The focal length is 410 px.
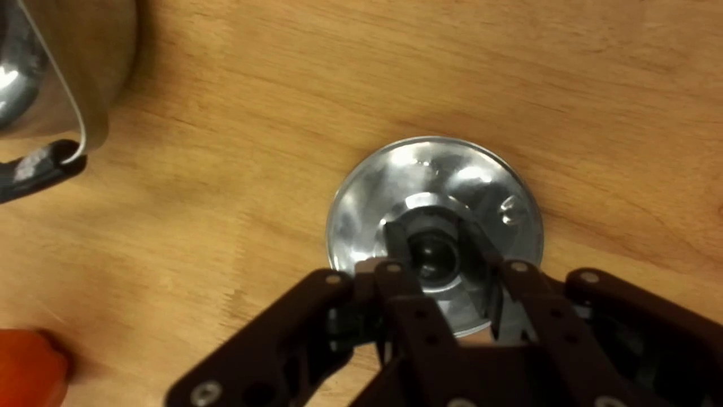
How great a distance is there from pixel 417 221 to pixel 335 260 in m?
0.046

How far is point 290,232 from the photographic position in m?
0.214

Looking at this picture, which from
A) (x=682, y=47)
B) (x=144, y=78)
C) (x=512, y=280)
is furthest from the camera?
(x=144, y=78)

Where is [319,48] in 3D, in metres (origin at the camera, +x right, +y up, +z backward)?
(-0.020, 0.071, -0.187)

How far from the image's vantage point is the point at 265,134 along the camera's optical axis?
7.97 inches

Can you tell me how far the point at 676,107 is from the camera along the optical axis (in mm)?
169

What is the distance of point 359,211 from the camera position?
191mm

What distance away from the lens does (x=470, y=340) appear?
20.6cm

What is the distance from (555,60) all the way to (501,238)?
0.078 m

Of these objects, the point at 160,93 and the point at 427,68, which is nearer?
the point at 427,68

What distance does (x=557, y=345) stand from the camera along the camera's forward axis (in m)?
0.086

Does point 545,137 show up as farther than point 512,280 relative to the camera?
Yes

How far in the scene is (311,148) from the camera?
0.657ft

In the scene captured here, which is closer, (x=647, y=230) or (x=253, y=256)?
(x=647, y=230)

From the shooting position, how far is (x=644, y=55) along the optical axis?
0.546 ft

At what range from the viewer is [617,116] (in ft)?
0.570

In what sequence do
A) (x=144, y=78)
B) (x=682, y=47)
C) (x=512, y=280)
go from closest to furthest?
(x=512, y=280) → (x=682, y=47) → (x=144, y=78)

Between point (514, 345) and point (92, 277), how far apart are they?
0.243 metres

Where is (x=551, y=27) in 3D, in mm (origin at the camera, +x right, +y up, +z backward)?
(77, 73, -170)

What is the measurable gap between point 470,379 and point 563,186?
0.137 metres

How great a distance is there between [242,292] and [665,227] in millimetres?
208

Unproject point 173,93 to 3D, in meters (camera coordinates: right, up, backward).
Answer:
(-0.093, 0.055, -0.205)

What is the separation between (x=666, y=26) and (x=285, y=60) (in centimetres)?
15.7
